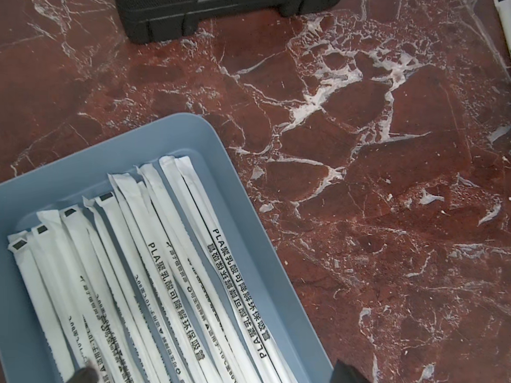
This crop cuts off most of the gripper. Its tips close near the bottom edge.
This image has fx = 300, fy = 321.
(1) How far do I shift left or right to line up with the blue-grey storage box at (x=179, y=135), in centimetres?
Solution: 3.1 centimetres left
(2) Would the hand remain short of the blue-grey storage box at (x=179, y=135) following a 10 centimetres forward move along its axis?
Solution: yes
